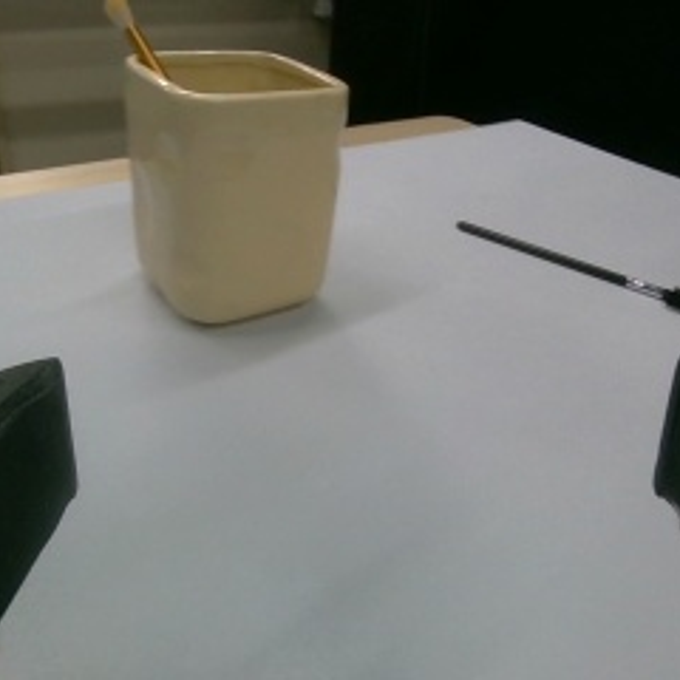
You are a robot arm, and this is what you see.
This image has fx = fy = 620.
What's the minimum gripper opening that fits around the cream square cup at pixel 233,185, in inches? roughly 3.7 inches
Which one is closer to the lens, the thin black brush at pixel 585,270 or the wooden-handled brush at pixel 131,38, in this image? the wooden-handled brush
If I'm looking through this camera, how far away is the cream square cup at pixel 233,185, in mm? roughly 254 millimeters
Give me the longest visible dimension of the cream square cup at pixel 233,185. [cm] roughly 13.4 centimeters
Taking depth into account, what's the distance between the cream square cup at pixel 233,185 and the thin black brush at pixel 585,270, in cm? roughly 24.4 centimeters
